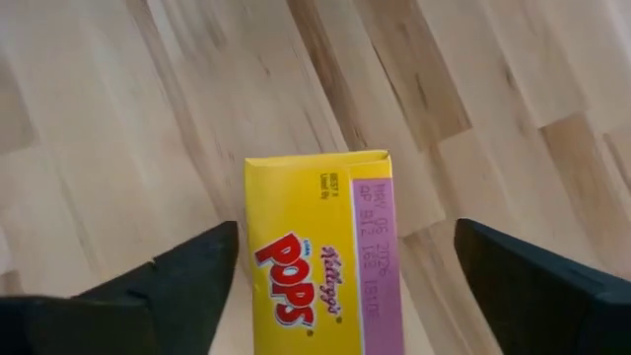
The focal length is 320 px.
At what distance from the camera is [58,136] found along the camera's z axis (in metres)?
0.201

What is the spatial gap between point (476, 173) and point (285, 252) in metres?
0.178

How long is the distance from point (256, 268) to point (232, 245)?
11 millimetres

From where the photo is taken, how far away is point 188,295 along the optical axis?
7.0cm

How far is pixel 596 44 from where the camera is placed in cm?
23.2

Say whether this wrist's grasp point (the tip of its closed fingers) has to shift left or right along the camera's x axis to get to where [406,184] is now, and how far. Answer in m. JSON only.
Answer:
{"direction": "right", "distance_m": 0.047}

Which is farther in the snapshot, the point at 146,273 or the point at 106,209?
the point at 106,209

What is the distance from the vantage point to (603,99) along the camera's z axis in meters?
0.229

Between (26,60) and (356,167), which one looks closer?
(356,167)

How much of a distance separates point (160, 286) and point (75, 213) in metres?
0.184

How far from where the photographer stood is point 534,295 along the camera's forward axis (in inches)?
2.80

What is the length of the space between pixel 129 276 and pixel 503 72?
252 mm

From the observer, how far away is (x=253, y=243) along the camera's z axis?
0.089m

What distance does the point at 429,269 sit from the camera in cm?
21.1

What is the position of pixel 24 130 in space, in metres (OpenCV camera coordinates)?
(-0.188, -0.030, 0.200)

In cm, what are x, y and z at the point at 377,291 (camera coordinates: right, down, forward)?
(1.6, 3.1, 8.8)

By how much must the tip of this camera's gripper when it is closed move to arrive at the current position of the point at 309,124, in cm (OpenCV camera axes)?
(-1.8, -5.4, 10.4)

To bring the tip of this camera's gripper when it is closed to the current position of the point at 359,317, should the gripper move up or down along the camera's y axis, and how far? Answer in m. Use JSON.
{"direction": "down", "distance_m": 0.019}

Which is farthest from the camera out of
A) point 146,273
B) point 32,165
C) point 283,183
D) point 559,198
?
point 559,198

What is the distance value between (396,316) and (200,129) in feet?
0.561

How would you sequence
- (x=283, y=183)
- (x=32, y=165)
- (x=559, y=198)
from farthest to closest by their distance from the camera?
(x=559, y=198)
(x=32, y=165)
(x=283, y=183)

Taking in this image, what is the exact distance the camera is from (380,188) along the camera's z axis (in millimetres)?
91

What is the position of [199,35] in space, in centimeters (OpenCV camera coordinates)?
(-8.1, -9.6, 21.3)

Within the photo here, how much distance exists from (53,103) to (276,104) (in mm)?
143

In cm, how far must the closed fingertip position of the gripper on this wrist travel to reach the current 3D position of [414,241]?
11.8

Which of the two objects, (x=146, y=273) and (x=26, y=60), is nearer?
(x=146, y=273)

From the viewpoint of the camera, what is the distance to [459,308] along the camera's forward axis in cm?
21.1
